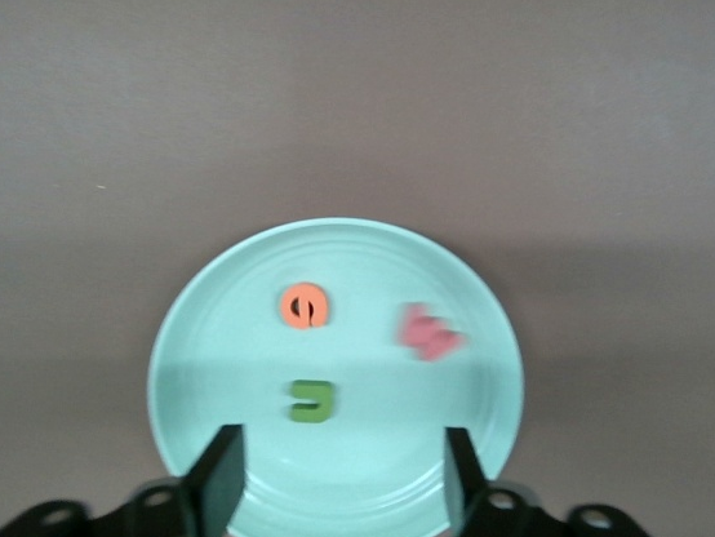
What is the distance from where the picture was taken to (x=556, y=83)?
25.9 centimetres

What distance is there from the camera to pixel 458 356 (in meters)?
0.28

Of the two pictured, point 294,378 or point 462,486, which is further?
point 294,378

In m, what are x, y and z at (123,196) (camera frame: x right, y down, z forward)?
(-0.125, -0.038, 0.273)

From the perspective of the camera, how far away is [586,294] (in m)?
0.28

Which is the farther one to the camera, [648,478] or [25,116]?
[648,478]

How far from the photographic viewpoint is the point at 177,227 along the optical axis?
27.6 cm

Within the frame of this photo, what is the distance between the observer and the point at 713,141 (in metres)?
0.26

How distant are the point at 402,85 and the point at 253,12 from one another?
84 mm

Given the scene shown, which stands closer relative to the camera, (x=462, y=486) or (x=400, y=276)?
(x=462, y=486)

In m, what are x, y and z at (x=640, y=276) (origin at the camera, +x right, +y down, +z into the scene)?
(0.163, 0.005, 0.278)

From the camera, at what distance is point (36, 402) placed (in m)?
0.30

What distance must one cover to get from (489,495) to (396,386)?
175 mm

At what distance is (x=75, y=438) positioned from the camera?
30.1 cm

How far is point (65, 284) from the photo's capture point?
0.928ft

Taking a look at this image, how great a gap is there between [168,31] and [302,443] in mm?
235

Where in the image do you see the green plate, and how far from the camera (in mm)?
[222,345], 280 mm

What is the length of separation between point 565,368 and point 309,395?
5.95 inches
